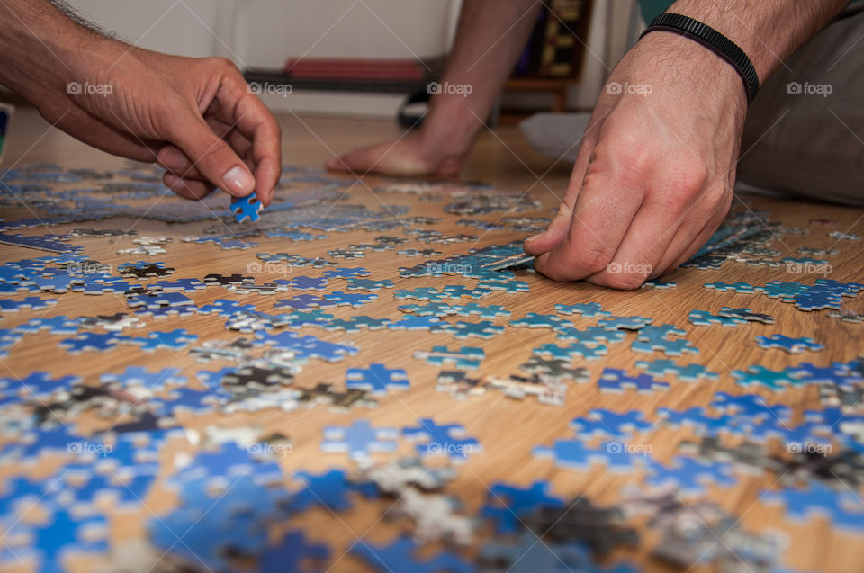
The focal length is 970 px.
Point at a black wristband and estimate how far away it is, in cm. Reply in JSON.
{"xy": [711, 44], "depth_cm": 52.2}
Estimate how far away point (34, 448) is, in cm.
35.4
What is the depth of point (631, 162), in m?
0.492
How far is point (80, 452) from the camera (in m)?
0.353
